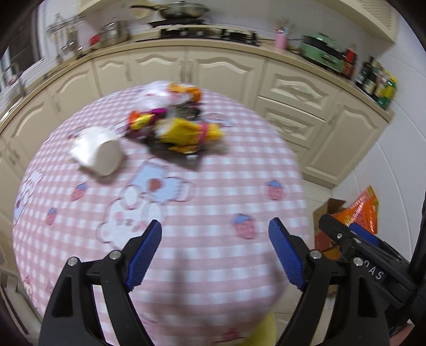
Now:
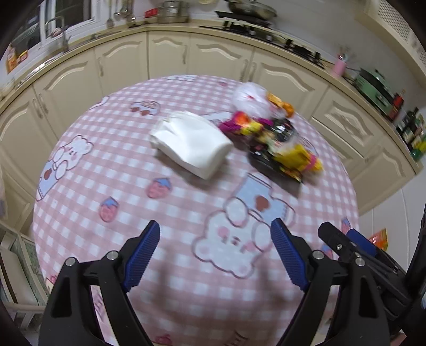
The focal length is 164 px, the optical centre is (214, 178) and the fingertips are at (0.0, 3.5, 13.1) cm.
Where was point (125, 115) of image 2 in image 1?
[63, 143]
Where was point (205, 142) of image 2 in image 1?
[94, 145]
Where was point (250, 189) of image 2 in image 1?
[145, 174]
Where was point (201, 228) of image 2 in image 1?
[102, 215]
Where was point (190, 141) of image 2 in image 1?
[89, 148]
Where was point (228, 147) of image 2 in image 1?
[112, 143]
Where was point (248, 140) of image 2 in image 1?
[146, 132]
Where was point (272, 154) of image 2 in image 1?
[158, 137]
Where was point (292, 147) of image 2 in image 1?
[173, 123]
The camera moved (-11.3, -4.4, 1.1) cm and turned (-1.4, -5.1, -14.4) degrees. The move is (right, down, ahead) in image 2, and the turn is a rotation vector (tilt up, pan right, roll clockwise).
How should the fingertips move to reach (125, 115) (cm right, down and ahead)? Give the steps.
In image 1: (63, 143)
Lens distortion: too large to triangulate
Depth by eye ≈ 24.5 cm
Right of the camera ≈ -15.7 cm
Down from the camera ≈ -11.2 cm
From the fingertips = (right, down, depth) − fingertips = (-15.7, -11.2, 24.5) − (0.0, 3.5, 13.1) = (-15.7, -14.7, 11.4) cm
Between the fingers? no
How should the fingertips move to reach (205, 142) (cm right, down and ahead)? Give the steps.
In image 1: (94, 145)
Lens distortion: too large to triangulate
Depth by eye ≈ 16.6 cm
Right of the camera = (x − centre x) × depth / focal length = (205 − 214) × 16.6 / 164 = -0.9 cm
Down from the camera = (y − centre y) × depth / focal length = (142 − 178) × 16.6 / 164 = -3.6 cm
From the fingertips = (right, down, depth) − fingertips = (-0.9, -3.6, 16.6) − (0.0, 3.5, 13.1) = (-0.9, -7.1, 3.5) cm
Between the fingers? no
